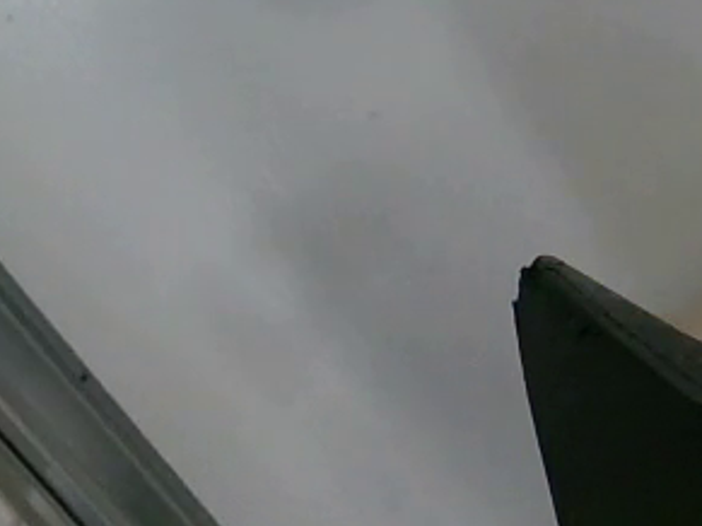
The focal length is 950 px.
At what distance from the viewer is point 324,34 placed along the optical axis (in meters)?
0.27

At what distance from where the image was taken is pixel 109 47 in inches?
10.96

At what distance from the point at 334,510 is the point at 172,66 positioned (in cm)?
16.6

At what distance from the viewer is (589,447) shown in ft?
0.39

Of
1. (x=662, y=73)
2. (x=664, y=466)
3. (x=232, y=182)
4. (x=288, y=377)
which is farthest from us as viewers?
(x=288, y=377)

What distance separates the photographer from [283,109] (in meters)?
0.28

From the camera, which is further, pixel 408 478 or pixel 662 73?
pixel 408 478

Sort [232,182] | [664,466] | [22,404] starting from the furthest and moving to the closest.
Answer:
1. [22,404]
2. [232,182]
3. [664,466]

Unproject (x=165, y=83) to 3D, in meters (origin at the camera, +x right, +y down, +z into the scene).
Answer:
(-0.057, -0.055, 0.281)

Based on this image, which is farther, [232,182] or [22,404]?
[22,404]

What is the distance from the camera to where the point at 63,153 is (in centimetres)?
29.6

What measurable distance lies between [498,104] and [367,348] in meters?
0.09

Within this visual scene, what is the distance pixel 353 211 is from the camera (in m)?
0.29

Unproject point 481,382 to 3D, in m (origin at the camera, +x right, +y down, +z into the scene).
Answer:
(0.041, 0.037, 0.314)

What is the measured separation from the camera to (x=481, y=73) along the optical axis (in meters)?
0.27

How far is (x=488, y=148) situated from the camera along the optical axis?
0.28 meters

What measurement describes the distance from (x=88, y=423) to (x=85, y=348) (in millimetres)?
32

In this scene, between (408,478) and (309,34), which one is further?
(408,478)

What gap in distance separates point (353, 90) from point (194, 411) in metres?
0.13

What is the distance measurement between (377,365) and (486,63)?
0.11 meters

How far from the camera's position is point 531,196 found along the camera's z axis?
11.20 inches

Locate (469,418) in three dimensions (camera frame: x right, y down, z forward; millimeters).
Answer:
(38, 50, 321)

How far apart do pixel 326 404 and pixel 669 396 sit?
23.5 cm
